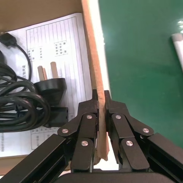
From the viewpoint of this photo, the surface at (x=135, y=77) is 92 cm away.
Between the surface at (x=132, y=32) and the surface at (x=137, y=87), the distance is 32 cm.
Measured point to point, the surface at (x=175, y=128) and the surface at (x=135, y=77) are 35 cm apart.
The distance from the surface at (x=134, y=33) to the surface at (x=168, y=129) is 57 cm.
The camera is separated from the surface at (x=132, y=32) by 96 cm.
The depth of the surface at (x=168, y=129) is 87 cm.
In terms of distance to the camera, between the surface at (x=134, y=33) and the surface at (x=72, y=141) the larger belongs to the surface at (x=134, y=33).
